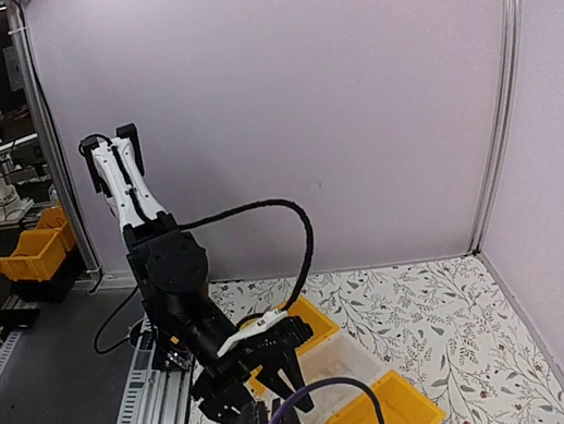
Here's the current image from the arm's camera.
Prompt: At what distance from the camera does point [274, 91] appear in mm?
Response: 713 mm

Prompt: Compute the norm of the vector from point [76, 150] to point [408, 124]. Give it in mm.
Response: 737 mm

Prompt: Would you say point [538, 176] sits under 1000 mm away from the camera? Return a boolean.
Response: true

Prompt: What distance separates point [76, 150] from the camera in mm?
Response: 738 mm

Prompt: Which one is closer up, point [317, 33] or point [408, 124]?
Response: point [317, 33]

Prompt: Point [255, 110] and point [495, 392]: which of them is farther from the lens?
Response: point [255, 110]

